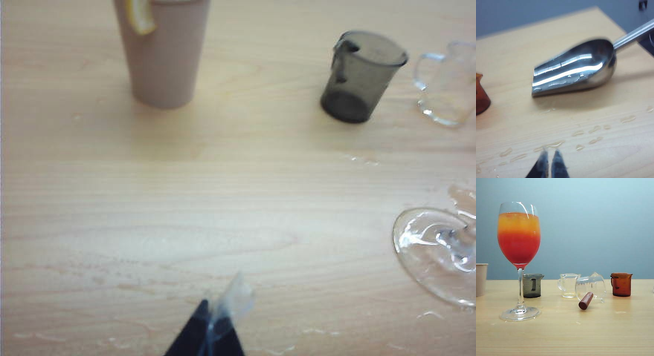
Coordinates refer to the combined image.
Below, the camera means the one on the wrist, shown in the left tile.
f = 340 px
gap fingertips the goblet located at (439, 251) ... 20 cm
